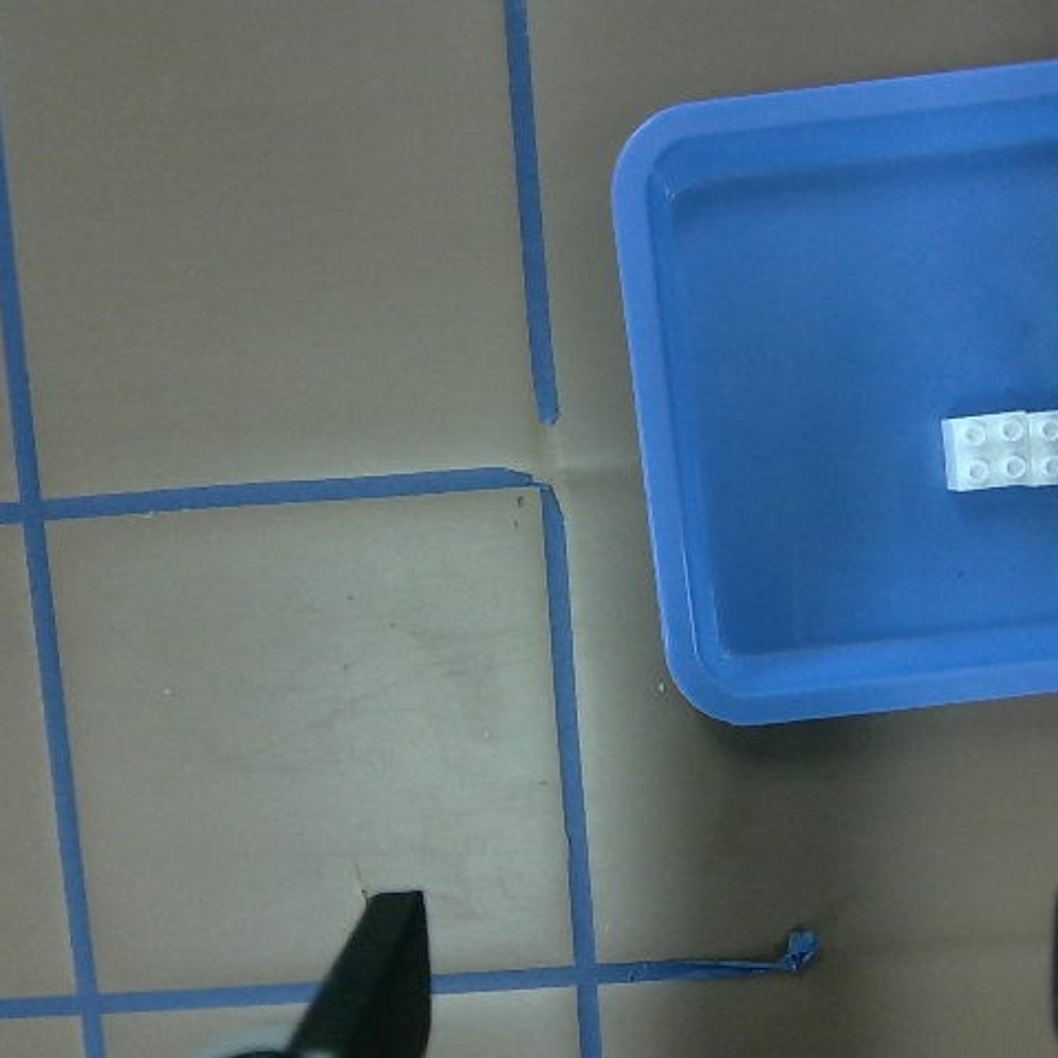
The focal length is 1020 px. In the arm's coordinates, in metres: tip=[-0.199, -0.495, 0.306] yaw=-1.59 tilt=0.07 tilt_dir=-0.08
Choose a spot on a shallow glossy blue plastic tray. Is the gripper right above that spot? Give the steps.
Shallow glossy blue plastic tray: pixel (865, 263)
Spot straight below the gripper: (698, 639)
Offset right in the image ≈ 0.078 m
Offset up in the image ≈ 0.166 m
Image right, in the arm's axes = (cos(yaw), sin(yaw)) = (cos(-1.59), sin(-1.59)) = (-0.019, -1.000)
Image up, in the arm's axes = (-sin(yaw), cos(yaw)) = (1.000, -0.019)
Move = offset right × image right + offset up × image up = 0.078 × (-0.019, -1.000) + 0.166 × (1.000, -0.019) = (0.165, -0.081) m
New position = tip + move = (-0.199, -0.495) + (0.165, -0.081) = (-0.034, -0.576) m
Length of the move = √(0.165² + (-0.081)²) = 0.184 m
Lined up (within 0.02 m)? 0.184 ≥ 0.02, so no
